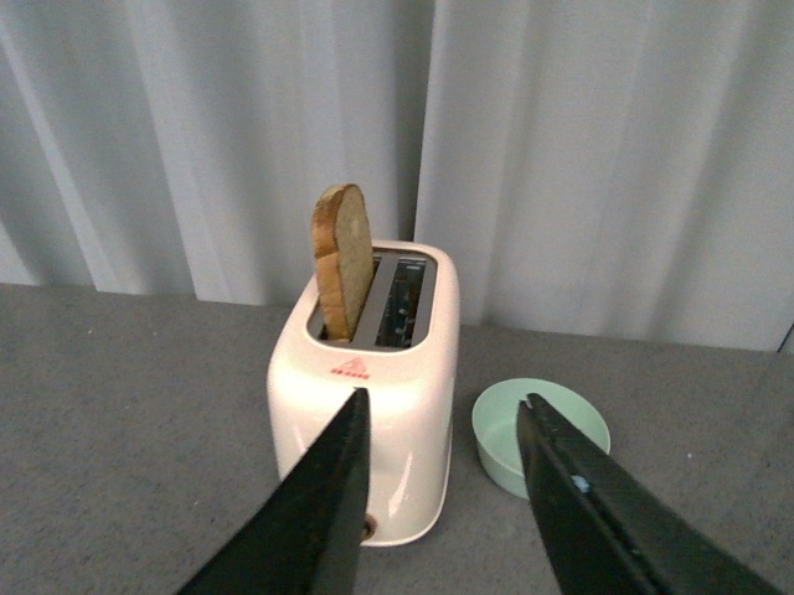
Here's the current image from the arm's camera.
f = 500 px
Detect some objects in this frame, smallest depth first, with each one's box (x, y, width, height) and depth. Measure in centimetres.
- white toaster: [268, 240, 191, 307]; 31.6 cm
- bread slice: [311, 183, 62, 158]; 35.3 cm
- green bowl: [473, 378, 137, 122]; 48.2 cm
- white curtain: [0, 0, 794, 350]; 51.2 cm

